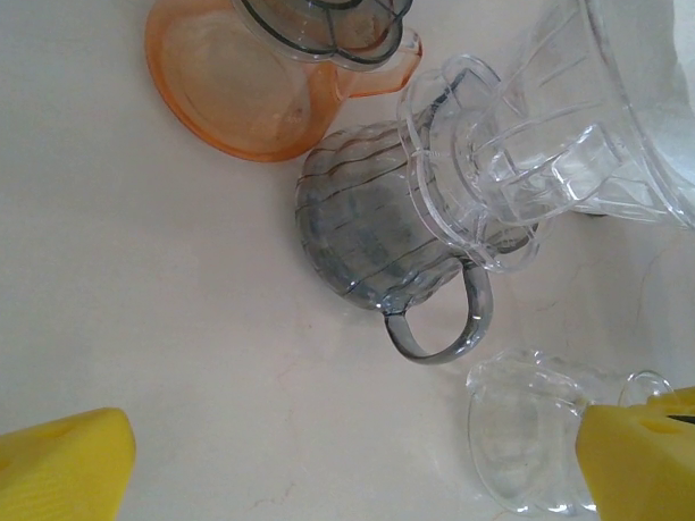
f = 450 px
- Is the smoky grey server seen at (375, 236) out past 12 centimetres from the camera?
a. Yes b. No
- a
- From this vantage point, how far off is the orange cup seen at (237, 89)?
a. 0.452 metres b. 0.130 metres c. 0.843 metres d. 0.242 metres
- d
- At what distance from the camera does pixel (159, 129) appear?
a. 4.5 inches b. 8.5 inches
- b
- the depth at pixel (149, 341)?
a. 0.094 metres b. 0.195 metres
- b
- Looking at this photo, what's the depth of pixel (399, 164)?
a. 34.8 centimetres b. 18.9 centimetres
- b
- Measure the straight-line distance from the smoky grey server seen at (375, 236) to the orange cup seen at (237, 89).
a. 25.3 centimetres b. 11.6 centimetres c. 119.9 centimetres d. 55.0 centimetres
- b
